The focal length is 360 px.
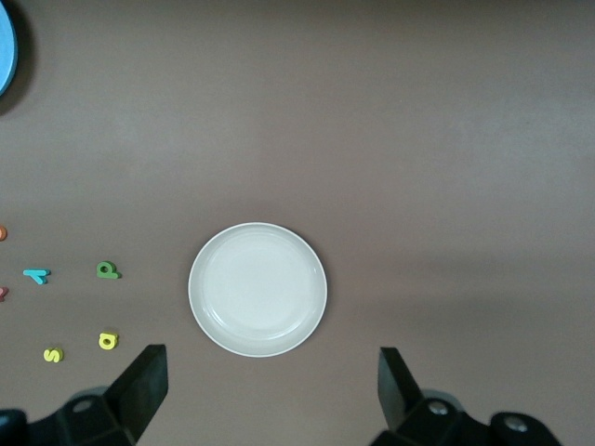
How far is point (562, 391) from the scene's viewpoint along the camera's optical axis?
1.765 feet

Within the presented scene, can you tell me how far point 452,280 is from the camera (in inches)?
20.73

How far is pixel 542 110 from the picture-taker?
49.8cm

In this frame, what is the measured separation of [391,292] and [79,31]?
0.585 meters

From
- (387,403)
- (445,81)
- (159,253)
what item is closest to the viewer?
(387,403)

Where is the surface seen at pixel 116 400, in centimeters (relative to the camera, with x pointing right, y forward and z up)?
(-5.8, 11.2, -5.5)

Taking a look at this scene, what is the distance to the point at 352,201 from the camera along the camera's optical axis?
0.519 metres

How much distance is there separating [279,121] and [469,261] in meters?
0.342

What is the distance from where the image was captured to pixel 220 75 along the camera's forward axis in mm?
506

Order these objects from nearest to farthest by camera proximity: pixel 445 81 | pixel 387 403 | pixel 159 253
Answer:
pixel 387 403 < pixel 445 81 < pixel 159 253

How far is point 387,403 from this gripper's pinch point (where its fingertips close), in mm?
54

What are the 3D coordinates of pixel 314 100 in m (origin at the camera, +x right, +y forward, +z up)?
(0.021, 0.506, 0.174)

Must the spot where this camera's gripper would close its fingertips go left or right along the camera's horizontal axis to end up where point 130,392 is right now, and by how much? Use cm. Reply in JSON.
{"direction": "left", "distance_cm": 4.4}

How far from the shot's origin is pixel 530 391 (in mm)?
540

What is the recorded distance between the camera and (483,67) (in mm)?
494

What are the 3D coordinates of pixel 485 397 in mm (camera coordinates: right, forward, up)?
(283, 543, -264)

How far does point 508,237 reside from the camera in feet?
1.699

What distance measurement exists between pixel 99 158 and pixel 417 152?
1.517 ft

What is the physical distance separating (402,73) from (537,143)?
21.6cm

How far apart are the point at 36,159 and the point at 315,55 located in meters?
0.436

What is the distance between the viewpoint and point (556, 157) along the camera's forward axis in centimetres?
50.4

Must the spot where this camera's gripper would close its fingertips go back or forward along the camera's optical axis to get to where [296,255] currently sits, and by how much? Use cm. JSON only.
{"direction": "forward", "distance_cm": 35.7}

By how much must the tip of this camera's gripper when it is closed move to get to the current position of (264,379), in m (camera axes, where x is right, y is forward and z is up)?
(-0.044, 0.390, -0.180)

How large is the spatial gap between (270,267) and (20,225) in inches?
15.10

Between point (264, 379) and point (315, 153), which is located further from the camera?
point (264, 379)

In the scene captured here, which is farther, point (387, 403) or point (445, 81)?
point (445, 81)

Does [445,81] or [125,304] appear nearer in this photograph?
[445,81]
